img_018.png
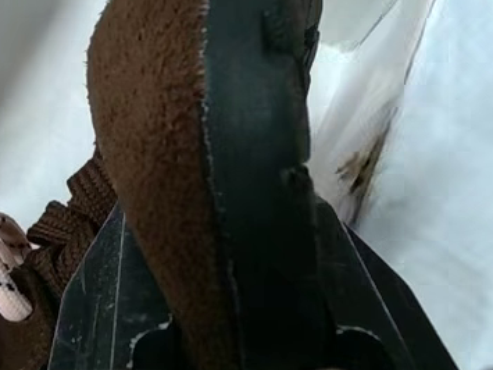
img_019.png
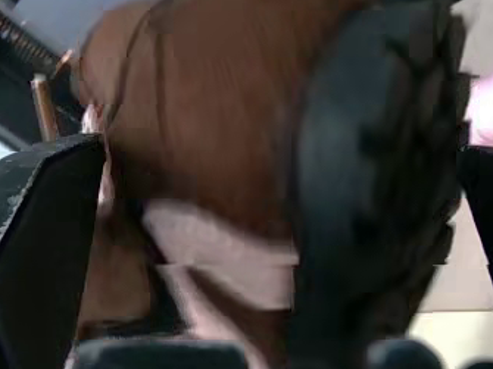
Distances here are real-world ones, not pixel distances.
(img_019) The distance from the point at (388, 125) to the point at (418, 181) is 1.5 cm.
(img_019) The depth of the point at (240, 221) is 9.1 cm.
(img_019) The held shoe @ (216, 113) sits 9.0 cm from the camera.
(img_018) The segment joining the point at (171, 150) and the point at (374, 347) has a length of 3.3 cm.
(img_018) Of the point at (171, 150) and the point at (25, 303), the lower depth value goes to the point at (171, 150).
